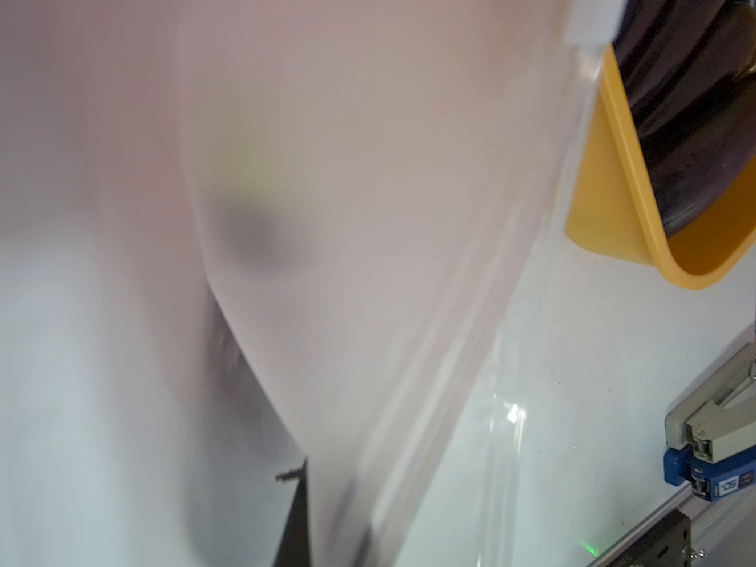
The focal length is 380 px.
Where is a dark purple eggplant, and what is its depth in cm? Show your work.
Pixel: (703, 149)
Edges: (686, 111), (739, 173)
Apparent span = √((739 − 686)² + (173 − 111)²) = 82 px
Physical span ≈ 4.6 cm
Distance from the camera = focal length × physical span / apparent span = 380 × 4.6 / 82 = 21.3 cm
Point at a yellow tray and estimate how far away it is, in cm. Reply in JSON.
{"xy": [615, 175], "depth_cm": 19.9}
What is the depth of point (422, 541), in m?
0.25
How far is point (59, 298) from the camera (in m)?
0.15
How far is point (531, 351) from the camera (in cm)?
26.8
